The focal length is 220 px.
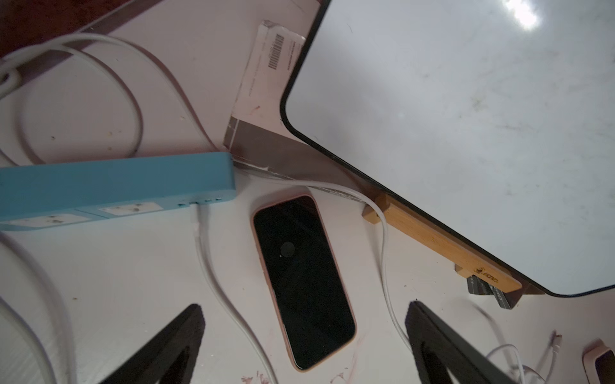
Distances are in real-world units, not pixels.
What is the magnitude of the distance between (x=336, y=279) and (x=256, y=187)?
0.416ft

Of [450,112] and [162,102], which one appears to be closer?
[450,112]

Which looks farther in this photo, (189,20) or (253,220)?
(189,20)

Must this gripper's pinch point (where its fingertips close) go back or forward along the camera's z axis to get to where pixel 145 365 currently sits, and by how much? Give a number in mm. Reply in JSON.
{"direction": "back", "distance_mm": 33}

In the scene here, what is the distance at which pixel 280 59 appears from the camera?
10.55 inches

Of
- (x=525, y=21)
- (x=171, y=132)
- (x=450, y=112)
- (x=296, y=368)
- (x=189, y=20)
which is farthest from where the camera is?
(x=189, y=20)

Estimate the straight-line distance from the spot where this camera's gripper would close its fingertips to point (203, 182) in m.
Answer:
0.125

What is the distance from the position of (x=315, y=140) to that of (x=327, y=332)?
0.178m

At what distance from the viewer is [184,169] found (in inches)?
6.68

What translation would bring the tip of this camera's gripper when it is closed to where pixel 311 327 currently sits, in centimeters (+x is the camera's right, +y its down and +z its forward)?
(0.6, 7.5, 11.4)

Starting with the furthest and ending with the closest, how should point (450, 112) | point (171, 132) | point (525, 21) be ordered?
point (171, 132) → point (450, 112) → point (525, 21)

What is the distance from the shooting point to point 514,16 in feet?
0.425

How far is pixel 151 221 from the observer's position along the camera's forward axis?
19.3 cm

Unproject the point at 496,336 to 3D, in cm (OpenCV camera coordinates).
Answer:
(26.3, 18.8, 29.5)

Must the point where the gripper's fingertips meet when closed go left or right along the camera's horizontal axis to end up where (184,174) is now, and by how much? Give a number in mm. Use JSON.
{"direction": "left", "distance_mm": 95}

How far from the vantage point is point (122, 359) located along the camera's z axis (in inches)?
6.55

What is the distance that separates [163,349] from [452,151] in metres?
0.225

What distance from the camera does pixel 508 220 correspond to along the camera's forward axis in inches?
8.64

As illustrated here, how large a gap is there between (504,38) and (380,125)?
0.288ft

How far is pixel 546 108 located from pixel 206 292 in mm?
302

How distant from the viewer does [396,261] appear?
0.889 ft

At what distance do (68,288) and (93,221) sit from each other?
49 millimetres

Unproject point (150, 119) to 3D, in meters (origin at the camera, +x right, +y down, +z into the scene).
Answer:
(-0.154, -0.066, 0.214)

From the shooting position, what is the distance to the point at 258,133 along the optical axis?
0.770ft

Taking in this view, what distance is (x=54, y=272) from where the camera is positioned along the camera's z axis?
165 mm

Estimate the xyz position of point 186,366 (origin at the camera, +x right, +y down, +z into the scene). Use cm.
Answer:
(-4.5, 6.3, 8.2)

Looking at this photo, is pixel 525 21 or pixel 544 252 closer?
pixel 525 21
